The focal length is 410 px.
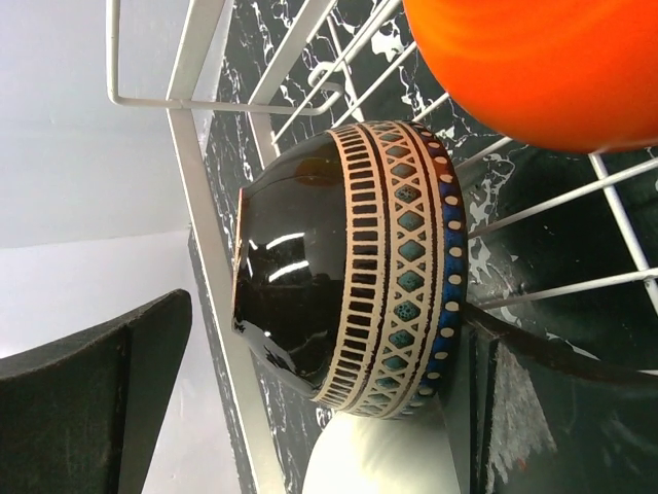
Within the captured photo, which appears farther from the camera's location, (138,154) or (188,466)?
(188,466)

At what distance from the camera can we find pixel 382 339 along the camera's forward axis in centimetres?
10.9

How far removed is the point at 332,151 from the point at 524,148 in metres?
0.11

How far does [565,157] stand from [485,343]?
0.11 m

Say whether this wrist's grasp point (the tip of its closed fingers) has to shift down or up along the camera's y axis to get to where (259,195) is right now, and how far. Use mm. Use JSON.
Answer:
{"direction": "up", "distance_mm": 34}

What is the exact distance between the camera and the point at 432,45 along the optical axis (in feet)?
0.36

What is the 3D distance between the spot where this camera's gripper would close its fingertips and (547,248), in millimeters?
108

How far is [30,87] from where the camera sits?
54.8cm

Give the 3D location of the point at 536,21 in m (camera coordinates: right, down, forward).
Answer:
(0.043, -0.048, 0.083)

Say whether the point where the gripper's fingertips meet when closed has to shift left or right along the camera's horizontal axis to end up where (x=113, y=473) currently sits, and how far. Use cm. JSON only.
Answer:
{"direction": "left", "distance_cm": 4.2}

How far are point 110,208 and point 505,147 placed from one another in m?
0.88

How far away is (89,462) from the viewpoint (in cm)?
8.3

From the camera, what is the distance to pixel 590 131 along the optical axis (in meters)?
0.10

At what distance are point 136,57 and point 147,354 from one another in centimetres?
57.0

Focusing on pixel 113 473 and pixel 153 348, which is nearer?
pixel 113 473

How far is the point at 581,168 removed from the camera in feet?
0.52

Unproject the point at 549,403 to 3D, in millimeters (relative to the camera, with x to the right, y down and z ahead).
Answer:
(39, 27, 71)

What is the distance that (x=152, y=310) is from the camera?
11.5 centimetres

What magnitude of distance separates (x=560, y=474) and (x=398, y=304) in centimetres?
4.9

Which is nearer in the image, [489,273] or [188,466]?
[489,273]

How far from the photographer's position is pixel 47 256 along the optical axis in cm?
91.6

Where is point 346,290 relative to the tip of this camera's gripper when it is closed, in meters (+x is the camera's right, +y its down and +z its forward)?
(0.013, -0.006, -0.042)

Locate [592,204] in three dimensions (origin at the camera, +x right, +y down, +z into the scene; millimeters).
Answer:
(103, -18, 156)

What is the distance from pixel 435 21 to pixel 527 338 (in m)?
0.08

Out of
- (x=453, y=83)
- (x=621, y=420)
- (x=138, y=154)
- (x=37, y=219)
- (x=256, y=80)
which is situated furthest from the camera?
(x=37, y=219)

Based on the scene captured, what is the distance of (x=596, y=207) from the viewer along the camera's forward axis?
0.510 feet

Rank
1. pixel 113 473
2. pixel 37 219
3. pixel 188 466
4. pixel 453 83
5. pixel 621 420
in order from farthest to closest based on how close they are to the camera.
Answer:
pixel 188 466 > pixel 37 219 > pixel 453 83 > pixel 113 473 > pixel 621 420
